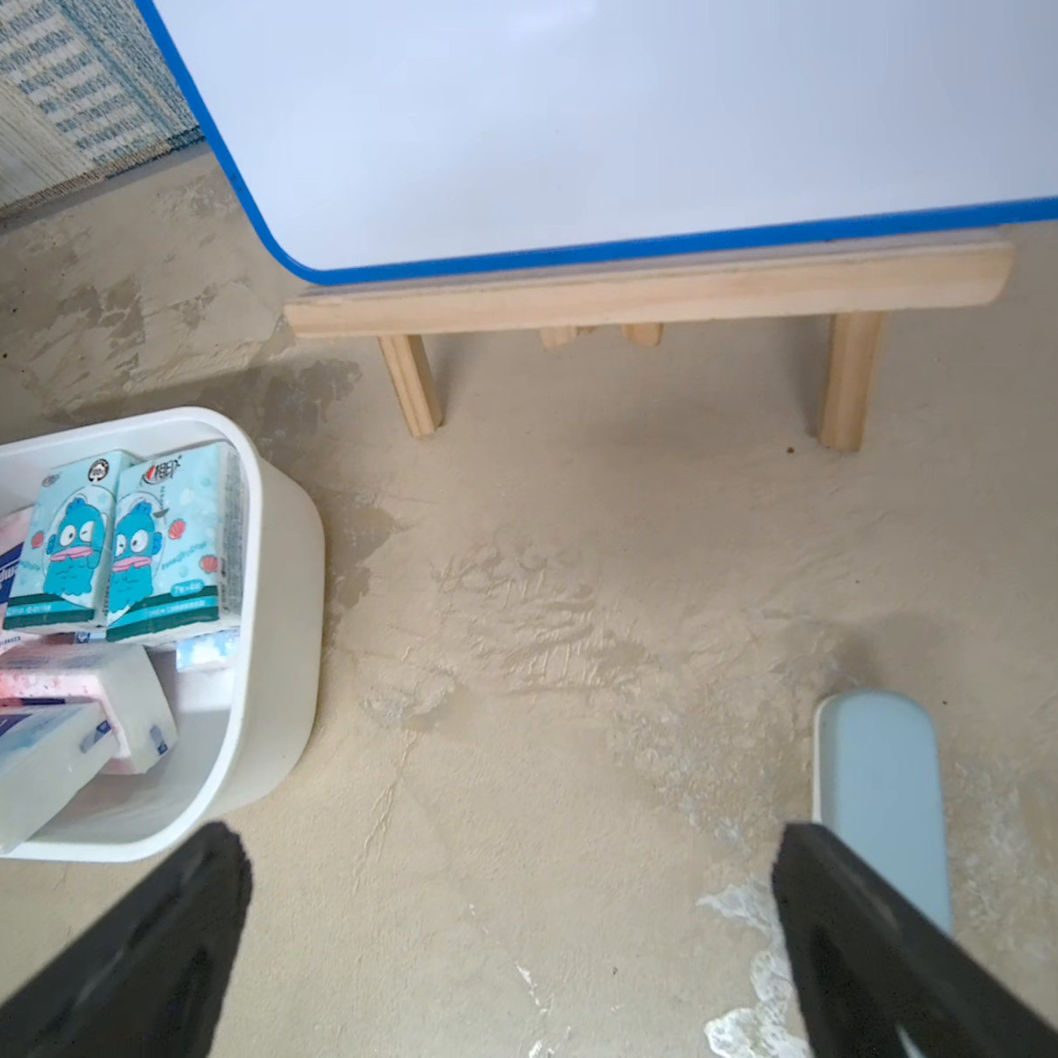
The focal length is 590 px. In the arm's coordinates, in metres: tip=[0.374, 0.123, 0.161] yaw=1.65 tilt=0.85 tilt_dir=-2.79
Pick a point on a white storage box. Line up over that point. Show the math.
White storage box: at (246, 711)
Spot straight below the gripper: (624, 802)
Error right in the picture ≈ -0.124 m
Error up in the picture ≈ 0.029 m
Picture right, in the arm's axes = (cos(yaw), sin(yaw)) = (cos(1.65), sin(1.65)) = (-0.079, 0.997)
Picture up, in the arm's axes = (-sin(yaw), cos(yaw)) = (-0.997, -0.079)
Move = error right · picture right + error up · picture up = -0.124 · (-0.079, 0.997) + 0.029 · (-0.997, -0.079) = (-0.019, -0.126) m
Target = tip + move = (0.374, 0.123) + (-0.019, -0.126) = (0.355, -0.003) m
Distance to move = √((-0.019)² + (-0.126)²) = 0.127 m
Lined up before the move (within 0.02 m)? 0.127 ≥ 0.02, so no
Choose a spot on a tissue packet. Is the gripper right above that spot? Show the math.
Tissue packet: at (181, 512)
Spot straight below the gripper: (624, 802)
Error right in the picture ≈ -0.170 m
Error up in the picture ≈ 0.104 m
Picture right, in the arm's axes = (cos(yaw), sin(yaw)) = (cos(1.65), sin(1.65)) = (-0.079, 0.997)
Picture up, in the arm's axes = (-sin(yaw), cos(yaw)) = (-0.997, -0.079)
Move = error right · picture right + error up · picture up = -0.170 · (-0.079, 0.997) + 0.104 · (-0.997, -0.079) = (-0.090, -0.178) m
Target = tip + move = (0.374, 0.123) + (-0.090, -0.178) = (0.284, -0.055) m
Distance to move = √((-0.090)² + (-0.178)²) = 0.199 m
Lined up (within 0.02 m)? 0.199 ≥ 0.02, so no
